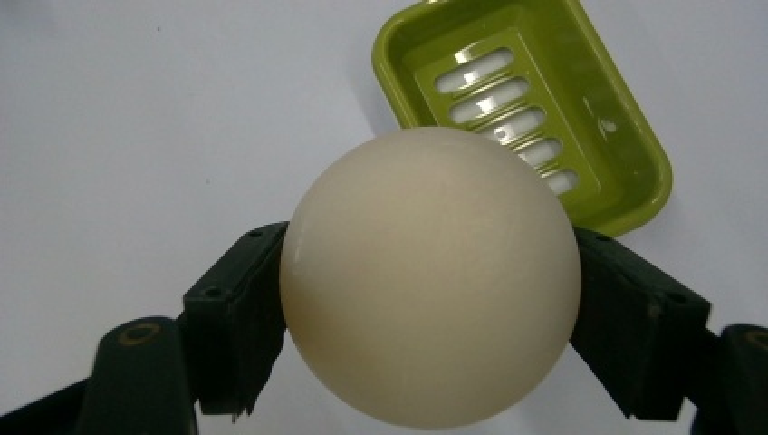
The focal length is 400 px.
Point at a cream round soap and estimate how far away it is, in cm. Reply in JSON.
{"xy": [430, 269], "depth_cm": 7.5}
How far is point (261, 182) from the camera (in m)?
0.211
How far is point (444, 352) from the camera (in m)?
0.075
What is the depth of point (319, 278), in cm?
7.8
